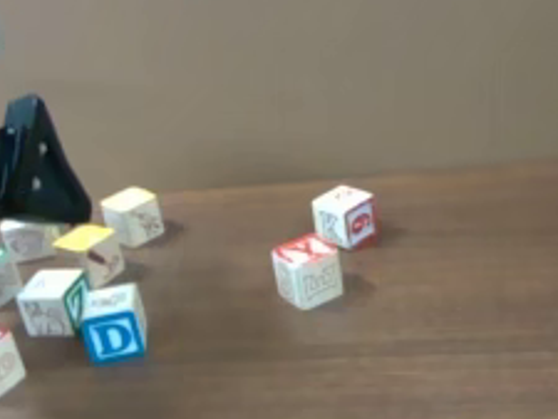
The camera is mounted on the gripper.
To fit around the blue-marked cube at pixel (x=115, y=311), the fingers should spread 0.034 m.
